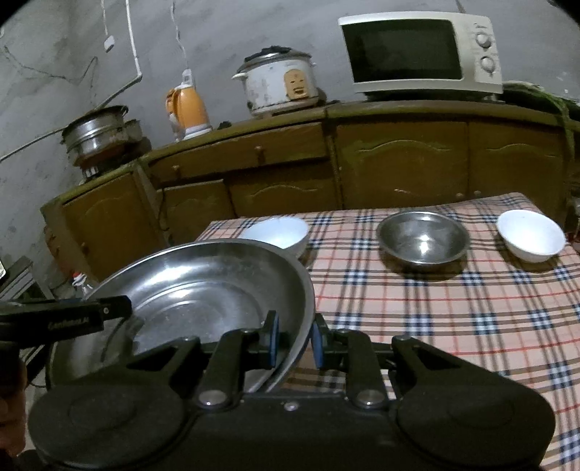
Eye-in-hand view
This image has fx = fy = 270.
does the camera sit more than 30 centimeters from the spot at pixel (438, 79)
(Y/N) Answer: Y.
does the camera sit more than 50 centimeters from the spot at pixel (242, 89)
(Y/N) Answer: Y.
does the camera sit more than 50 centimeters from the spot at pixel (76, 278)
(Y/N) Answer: Y.
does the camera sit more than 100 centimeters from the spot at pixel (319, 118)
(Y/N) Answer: N.
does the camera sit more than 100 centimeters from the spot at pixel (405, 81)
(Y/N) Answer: N.
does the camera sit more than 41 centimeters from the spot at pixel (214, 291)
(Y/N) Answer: N.
